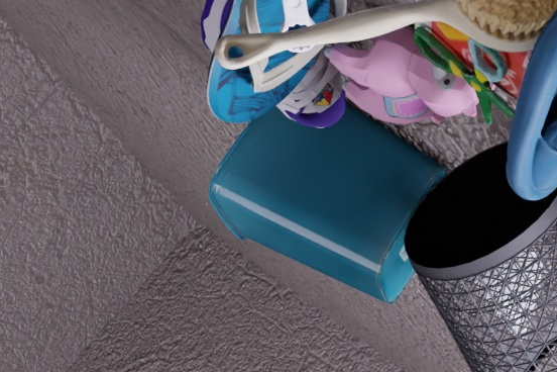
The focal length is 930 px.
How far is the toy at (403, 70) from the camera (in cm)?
82.3
